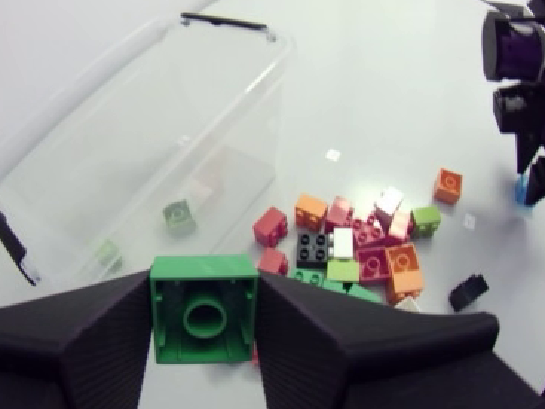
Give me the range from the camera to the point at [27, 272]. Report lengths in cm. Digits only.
16.8
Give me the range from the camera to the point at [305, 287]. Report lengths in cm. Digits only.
8.2
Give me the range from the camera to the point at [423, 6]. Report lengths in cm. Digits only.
64.4
